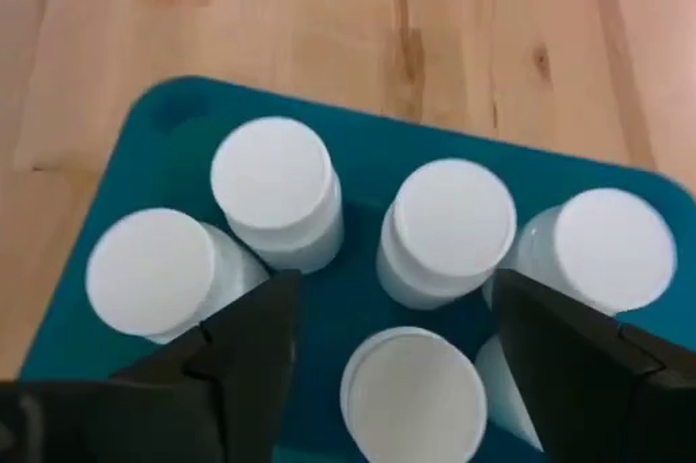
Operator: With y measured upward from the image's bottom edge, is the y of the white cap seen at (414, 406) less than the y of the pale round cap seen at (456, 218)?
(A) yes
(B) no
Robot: (A) yes
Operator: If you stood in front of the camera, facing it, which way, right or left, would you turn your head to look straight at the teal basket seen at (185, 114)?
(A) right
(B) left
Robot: (A) right
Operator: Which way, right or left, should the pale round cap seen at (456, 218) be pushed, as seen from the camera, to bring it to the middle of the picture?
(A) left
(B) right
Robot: (A) left
